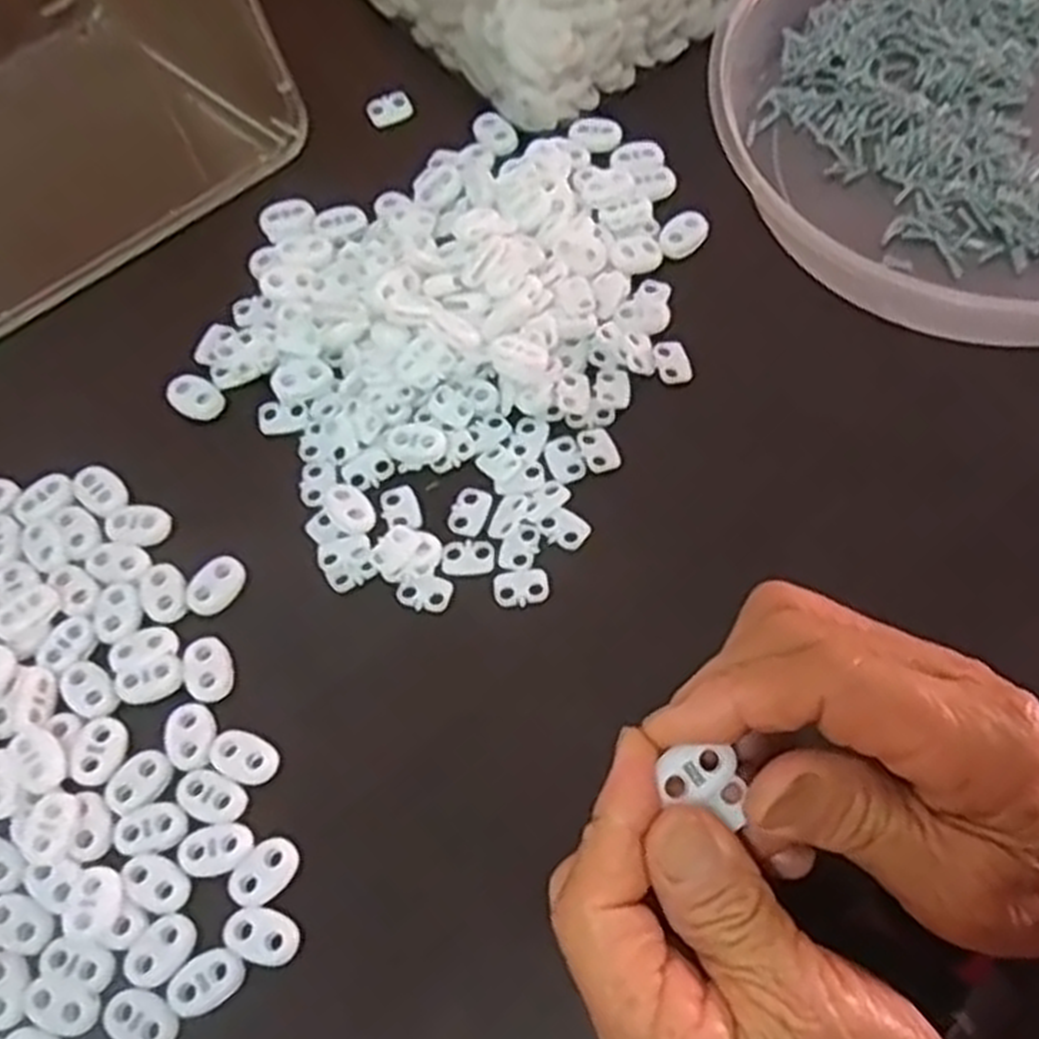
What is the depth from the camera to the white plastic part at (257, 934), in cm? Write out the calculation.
Edges: (222, 937), (300, 937)
Actual size parallel to the image plane ≈ 2.3 cm
Size in pixels = 300 - 222 = 78 px
Focal length ≈ 960 px
Distance = focal length * actual size / size in pixels = 960 * 2.3 / 78 = 28.3 cm
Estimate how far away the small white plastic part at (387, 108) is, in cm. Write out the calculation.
Edges: (367, 118), (412, 103)
Actual size parallel to the image plane ≈ 2.1 cm
Size in pixels = sqrt((412 - 367)^2 + (118 - 103)^2) = 47 px
Distance = focal length * actual size / size in pixels = 960 * 2.1 / 47 = 42.9 cm
